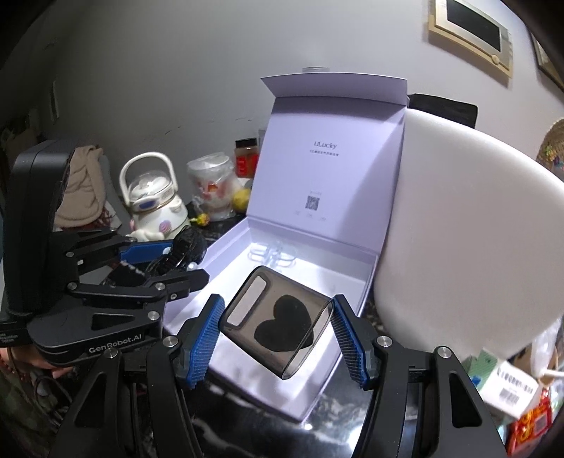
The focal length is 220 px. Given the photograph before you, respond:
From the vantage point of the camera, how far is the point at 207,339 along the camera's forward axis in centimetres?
8.3

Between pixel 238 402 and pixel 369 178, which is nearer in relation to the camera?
pixel 238 402

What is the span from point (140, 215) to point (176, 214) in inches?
2.34

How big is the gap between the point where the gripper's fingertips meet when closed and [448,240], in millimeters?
150

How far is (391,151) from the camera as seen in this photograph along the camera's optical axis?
0.245 metres

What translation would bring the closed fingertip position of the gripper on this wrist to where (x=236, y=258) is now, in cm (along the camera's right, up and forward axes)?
(-7.1, 0.6, 23.2)

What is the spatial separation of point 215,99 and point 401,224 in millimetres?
574

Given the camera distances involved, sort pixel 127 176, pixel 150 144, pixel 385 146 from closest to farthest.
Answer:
pixel 385 146
pixel 150 144
pixel 127 176

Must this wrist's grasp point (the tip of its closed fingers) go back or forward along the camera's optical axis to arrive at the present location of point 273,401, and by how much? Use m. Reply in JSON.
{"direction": "forward", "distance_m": 0.053}

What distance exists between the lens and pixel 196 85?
0.490m

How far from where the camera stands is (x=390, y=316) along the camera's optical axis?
0.759 feet

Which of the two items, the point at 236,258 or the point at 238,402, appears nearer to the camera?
the point at 238,402

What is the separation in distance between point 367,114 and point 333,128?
0.056 m

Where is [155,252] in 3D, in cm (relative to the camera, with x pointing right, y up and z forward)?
(-10.7, -1.1, 16.9)

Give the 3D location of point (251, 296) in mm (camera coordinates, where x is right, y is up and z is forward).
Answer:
(-13, -27, 101)

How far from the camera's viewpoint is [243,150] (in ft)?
1.681

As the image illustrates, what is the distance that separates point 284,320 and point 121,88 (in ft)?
3.468

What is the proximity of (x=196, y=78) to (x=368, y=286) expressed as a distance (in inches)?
26.65

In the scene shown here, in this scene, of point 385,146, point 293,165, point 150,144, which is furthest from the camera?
point 150,144

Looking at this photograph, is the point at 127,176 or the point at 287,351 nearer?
the point at 287,351

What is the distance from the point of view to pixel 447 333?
0.154 meters

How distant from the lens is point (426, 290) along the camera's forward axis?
17.9 cm

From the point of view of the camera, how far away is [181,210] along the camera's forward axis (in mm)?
326

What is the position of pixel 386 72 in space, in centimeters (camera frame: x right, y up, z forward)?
(23.1, 35.9, 31.4)

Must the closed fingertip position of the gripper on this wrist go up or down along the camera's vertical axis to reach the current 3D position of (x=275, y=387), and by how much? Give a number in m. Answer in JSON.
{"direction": "down", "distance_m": 0.121}

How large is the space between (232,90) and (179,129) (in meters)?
0.247

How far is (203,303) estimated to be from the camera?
0.958 feet
